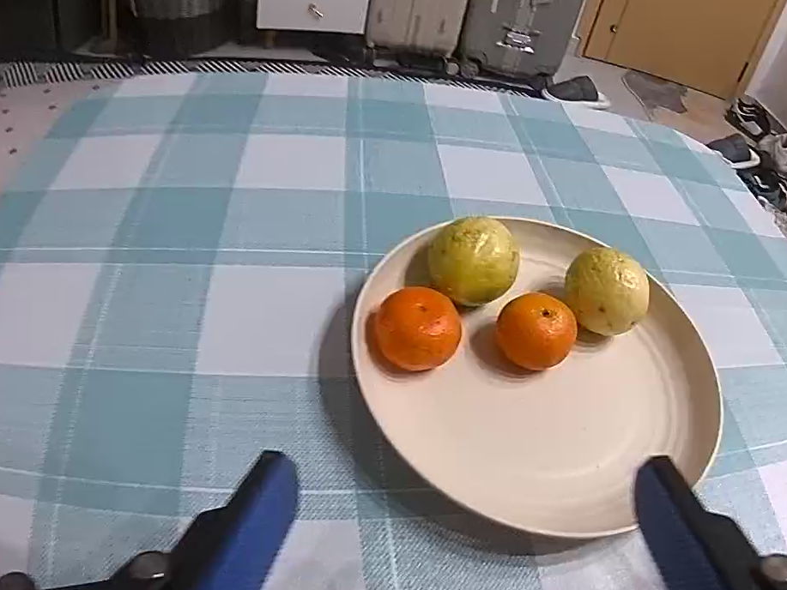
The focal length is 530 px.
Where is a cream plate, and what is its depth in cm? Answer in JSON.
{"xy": [534, 452], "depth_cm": 27.6}
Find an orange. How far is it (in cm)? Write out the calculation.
Location: (534, 332)
Endpoints: (500, 313), (570, 348)
Span in pixels = sqrt((570 - 500)^2 + (348 - 313)^2) = 78 px
True span ≈ 4.5 cm
Depth = focal length * true span / span in pixels = 530 * 4.5 / 78 = 30.6 cm
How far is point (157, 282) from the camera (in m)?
0.293
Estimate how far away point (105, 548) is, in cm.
18.6
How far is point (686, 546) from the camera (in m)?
0.086
